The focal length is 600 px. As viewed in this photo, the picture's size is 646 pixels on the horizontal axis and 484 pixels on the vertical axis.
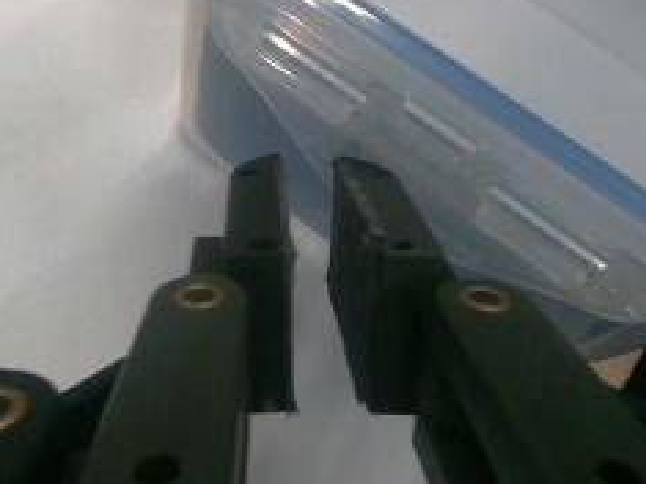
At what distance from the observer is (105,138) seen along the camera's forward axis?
0.481ft

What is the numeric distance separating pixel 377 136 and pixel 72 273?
0.077 m

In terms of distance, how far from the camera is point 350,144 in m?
0.100

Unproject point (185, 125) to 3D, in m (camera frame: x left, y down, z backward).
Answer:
(0.036, -0.031, -0.152)

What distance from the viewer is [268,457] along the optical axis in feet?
0.409

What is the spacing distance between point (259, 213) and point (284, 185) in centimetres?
1.2

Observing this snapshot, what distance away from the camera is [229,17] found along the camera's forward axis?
0.316 feet

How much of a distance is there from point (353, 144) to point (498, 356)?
0.045m

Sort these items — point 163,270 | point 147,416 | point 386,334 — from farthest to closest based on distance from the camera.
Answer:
point 163,270 > point 386,334 > point 147,416

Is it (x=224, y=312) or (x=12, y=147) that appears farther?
(x=12, y=147)

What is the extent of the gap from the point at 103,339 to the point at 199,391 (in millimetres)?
74

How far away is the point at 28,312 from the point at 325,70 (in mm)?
81

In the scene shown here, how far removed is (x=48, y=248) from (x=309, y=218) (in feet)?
0.200

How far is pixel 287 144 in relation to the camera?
12.3cm

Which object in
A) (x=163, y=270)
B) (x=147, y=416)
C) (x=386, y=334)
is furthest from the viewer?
(x=163, y=270)

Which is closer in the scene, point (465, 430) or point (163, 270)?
point (465, 430)

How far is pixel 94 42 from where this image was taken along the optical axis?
6.25 inches

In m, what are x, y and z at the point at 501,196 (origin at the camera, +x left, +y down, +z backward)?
(-0.030, -0.008, -0.104)

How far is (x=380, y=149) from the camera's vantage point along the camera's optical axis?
98 millimetres

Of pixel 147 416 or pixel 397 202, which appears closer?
pixel 147 416

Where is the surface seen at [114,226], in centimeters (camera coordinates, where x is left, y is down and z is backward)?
(4.9, -0.4, -13.7)

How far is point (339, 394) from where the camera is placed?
0.135 meters

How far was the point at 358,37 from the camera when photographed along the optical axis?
0.096 m
